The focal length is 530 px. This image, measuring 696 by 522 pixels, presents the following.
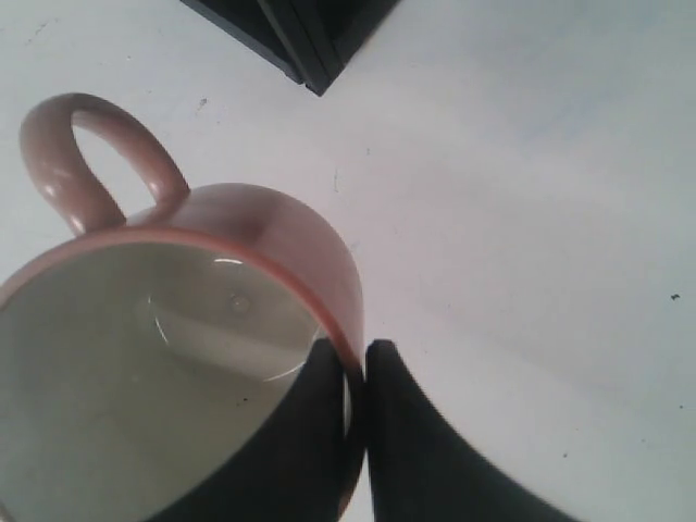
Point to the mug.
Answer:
(273, 235)

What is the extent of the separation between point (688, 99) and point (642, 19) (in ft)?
0.17

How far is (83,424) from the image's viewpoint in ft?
0.45

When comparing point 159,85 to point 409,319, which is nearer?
point 409,319

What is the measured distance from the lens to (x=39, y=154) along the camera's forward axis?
0.10 m

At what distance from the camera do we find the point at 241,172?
32.0cm

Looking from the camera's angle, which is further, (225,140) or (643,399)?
(225,140)

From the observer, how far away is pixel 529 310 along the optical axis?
25.5 cm

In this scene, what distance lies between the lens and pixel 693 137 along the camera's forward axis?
25.5 centimetres

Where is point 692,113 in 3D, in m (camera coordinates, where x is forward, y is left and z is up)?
(0.258, -0.165, 0.059)

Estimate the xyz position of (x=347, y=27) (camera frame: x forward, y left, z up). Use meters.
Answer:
(0.298, -0.001, 0.116)

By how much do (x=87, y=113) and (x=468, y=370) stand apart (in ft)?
0.66

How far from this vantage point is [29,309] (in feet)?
0.40

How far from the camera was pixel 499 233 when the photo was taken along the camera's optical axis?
0.27 metres

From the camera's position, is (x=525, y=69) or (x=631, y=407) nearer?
(x=631, y=407)

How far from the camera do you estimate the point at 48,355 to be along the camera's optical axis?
130 mm

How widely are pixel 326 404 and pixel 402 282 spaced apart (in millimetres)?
191

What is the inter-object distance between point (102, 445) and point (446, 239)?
0.19 m
